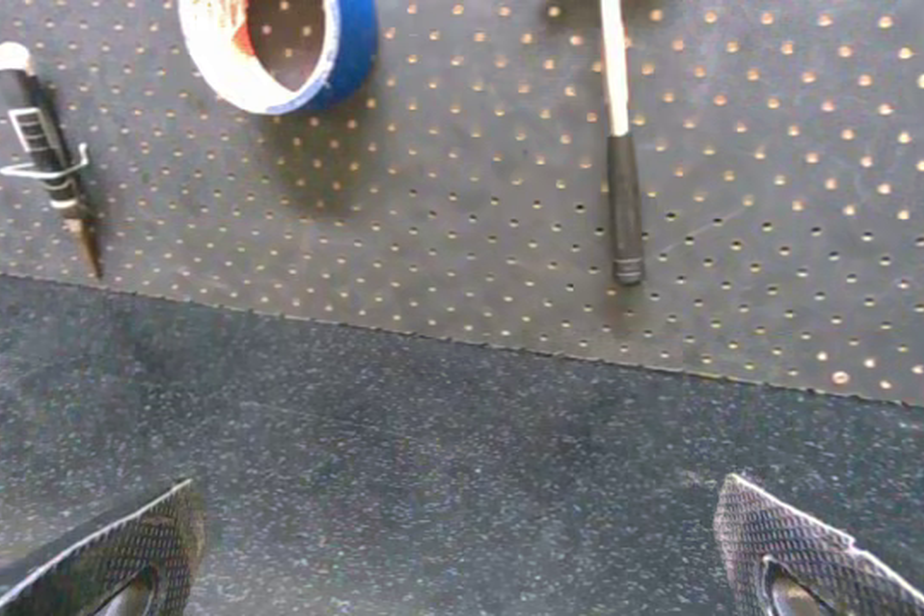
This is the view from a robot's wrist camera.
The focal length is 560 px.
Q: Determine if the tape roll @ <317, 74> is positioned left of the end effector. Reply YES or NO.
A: YES
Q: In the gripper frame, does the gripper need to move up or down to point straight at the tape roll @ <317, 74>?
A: up
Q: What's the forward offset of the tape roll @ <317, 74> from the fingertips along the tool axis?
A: 235 millimeters
